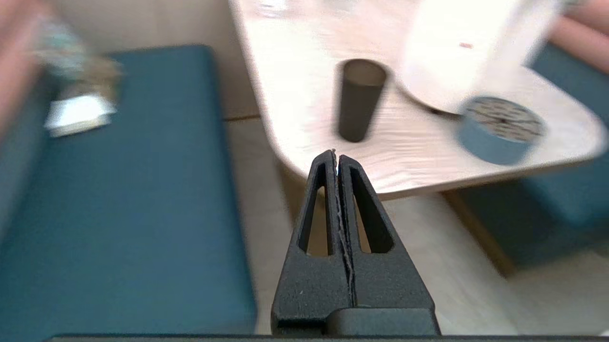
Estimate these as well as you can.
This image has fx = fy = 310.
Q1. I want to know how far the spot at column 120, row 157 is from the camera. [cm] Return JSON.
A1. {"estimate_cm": 91.2}

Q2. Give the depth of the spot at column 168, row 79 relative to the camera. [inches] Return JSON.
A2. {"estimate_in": 47.5}

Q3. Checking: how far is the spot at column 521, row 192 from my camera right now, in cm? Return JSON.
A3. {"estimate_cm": 98.7}

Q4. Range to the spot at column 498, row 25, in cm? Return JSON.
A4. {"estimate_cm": 46.3}

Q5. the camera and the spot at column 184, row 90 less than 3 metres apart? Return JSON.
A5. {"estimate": true}

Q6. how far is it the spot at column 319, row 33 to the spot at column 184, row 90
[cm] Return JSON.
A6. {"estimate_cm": 58.1}

